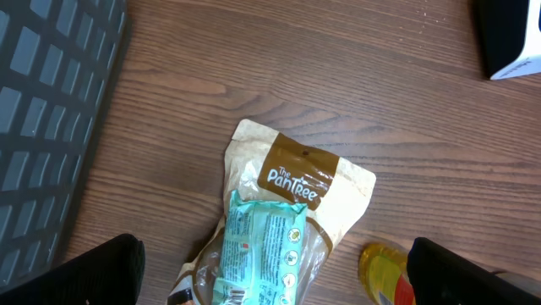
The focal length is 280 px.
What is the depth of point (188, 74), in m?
0.307
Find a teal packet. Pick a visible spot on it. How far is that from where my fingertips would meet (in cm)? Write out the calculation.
Where the fingertips would meet: pixel (268, 250), depth ~ 9.5 cm
Teal packet: pixel (259, 262), depth ~ 24.2 cm
Forward = object depth - fingertip depth = 24.2 - 9.5 = 14.7 cm
Right of the fingertips ~ -0.9 cm
Down from the fingertips ~ 6.2 cm
Distance = sqrt(forward**2 + right**2 + down**2) = sqrt(14.7**2 + (-0.9)**2 + 6.2**2) = 16.0 cm
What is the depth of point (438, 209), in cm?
31.4
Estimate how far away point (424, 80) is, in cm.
32.3
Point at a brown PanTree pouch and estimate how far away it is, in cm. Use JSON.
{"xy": [279, 169], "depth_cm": 27.0}
